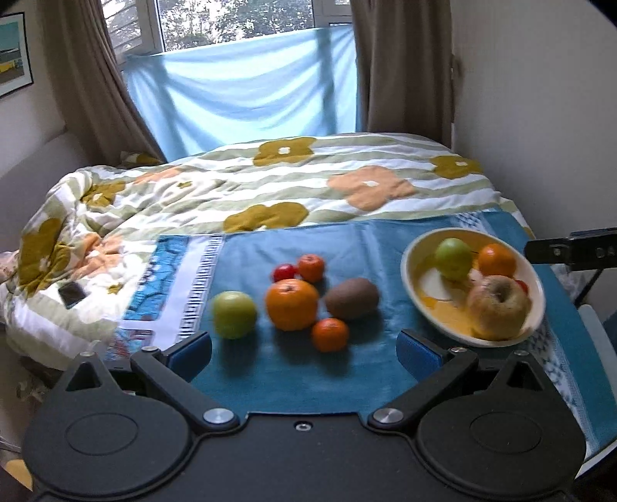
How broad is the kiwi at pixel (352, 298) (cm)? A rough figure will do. About 6cm
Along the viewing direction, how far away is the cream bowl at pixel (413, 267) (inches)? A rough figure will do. About 14in
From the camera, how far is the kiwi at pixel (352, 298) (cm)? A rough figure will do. About 32cm
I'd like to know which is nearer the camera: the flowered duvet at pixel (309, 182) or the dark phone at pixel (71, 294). The dark phone
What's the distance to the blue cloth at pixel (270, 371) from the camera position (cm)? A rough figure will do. About 29cm
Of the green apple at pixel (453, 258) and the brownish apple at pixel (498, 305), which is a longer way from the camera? The green apple
